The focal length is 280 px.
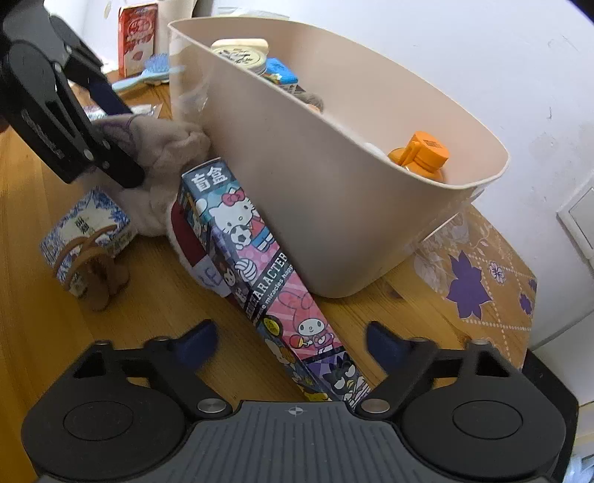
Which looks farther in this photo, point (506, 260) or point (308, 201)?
point (506, 260)

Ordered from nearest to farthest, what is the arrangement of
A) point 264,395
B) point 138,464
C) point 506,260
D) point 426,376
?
1. point 138,464
2. point 426,376
3. point 264,395
4. point 506,260

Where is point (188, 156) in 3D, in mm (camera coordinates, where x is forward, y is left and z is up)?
(154, 67, 64)

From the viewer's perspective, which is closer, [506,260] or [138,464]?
[138,464]

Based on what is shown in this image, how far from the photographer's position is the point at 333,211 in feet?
0.383

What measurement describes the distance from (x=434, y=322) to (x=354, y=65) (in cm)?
28.4

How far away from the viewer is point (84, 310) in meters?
0.140

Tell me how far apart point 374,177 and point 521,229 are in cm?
34.5

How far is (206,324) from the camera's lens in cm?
11.9

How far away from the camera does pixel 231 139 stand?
0.484 feet

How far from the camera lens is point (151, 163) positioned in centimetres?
14.9

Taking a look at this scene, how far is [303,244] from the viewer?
0.491 ft

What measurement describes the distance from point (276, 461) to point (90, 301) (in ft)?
0.534

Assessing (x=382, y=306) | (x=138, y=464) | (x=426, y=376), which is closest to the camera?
(x=138, y=464)

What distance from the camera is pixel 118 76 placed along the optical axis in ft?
1.044

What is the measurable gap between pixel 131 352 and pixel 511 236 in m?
0.430

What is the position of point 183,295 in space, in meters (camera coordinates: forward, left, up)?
(0.166, 0.072, -0.022)

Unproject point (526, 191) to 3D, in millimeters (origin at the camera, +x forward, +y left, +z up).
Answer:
(261, -301, 91)

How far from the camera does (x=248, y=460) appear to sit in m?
0.041

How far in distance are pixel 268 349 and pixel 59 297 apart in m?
0.151

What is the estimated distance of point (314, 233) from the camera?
0.445ft

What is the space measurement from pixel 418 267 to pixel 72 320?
0.275m

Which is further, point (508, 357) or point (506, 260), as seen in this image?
point (506, 260)
